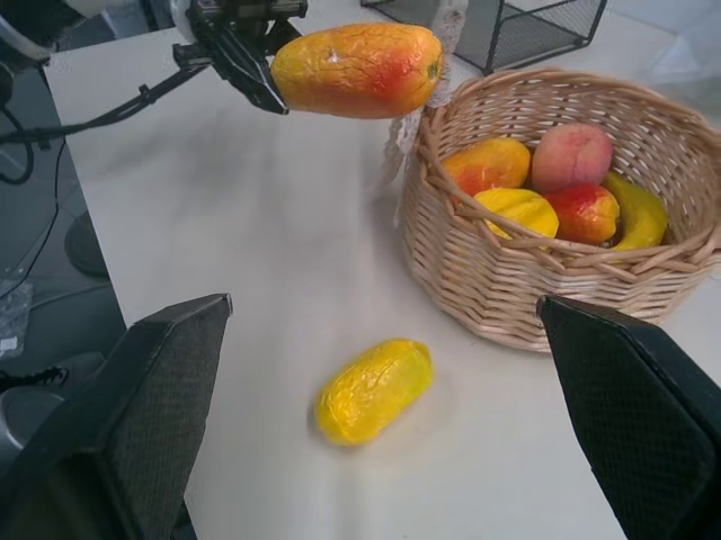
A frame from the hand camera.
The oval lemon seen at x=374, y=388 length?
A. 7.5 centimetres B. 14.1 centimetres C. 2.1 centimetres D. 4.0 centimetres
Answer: A.
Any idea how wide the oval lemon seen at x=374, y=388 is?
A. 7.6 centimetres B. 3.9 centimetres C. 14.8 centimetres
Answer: B.
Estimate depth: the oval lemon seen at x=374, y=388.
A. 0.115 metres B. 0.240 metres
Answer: B.
